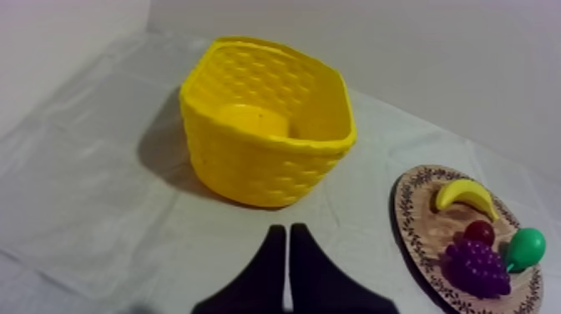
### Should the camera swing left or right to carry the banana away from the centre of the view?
left

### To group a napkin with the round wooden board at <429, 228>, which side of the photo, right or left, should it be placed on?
right

